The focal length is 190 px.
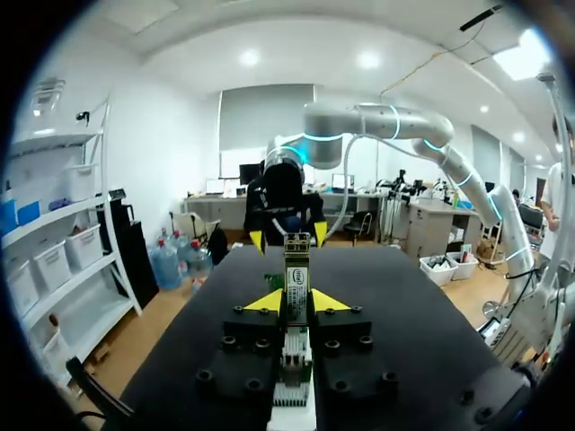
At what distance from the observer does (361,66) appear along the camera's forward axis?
6.023 ft

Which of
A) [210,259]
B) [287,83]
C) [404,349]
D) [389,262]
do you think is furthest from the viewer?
[287,83]

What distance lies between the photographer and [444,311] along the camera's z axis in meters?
0.320

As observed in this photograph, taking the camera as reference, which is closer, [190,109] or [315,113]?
[315,113]

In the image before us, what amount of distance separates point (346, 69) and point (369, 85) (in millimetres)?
639

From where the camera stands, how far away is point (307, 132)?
0.411m

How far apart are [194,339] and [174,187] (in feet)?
8.223

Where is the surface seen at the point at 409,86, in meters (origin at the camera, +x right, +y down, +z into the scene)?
(1.808, -2.134, 2.057)

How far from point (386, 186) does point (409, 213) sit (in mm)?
586

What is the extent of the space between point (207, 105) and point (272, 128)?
4.491 ft

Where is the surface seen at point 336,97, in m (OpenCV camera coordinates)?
(0.680, -2.076, 2.675)

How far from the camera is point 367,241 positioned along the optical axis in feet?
9.026

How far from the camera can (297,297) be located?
10.4cm

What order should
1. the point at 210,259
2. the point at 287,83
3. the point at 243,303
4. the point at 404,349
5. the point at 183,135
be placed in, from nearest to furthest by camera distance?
the point at 404,349 → the point at 243,303 → the point at 210,259 → the point at 183,135 → the point at 287,83

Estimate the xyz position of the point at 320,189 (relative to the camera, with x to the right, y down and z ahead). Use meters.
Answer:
(0.342, -0.425, 2.666)

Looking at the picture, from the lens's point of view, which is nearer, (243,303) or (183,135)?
(243,303)

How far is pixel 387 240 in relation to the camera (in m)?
2.530

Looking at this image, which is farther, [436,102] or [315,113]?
[436,102]

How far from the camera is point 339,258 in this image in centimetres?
65.3

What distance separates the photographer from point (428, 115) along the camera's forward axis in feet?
1.274

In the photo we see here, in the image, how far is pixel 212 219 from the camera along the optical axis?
3.194m

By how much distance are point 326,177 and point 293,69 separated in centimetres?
178.4

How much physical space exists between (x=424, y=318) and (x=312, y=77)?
313.3cm
